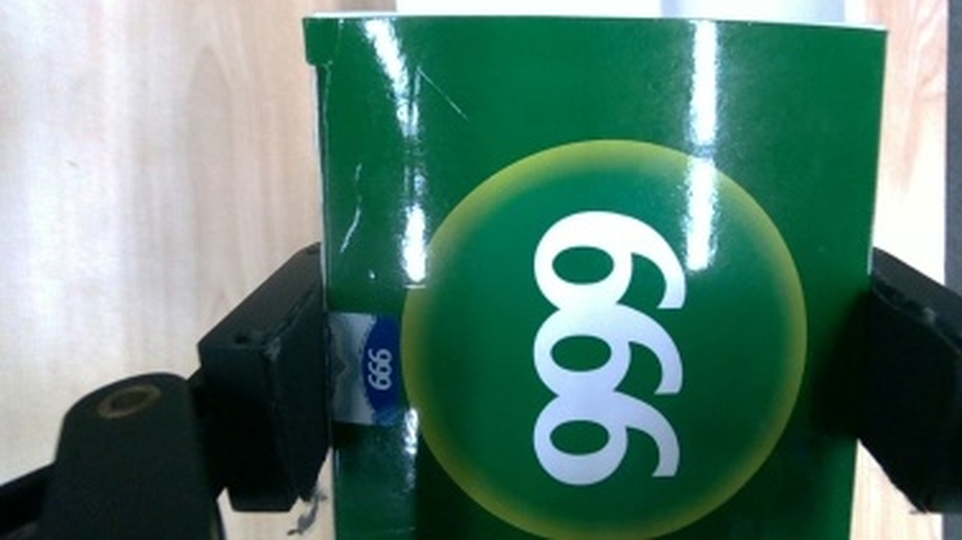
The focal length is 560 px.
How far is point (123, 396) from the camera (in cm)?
6.3
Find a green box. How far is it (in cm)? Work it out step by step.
Location: (601, 177)
Opposite edges: (326, 276), (866, 282)
Size in pixels = sqrt((866 - 326)^2 + (282 - 276)^2) = 540 px
Physical size ≈ 7.6 cm
Distance from the camera = focal length * physical size / size in pixels = 560 * 7.6 / 540 = 7.9 cm
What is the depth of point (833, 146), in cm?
7.5
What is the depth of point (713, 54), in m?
0.072
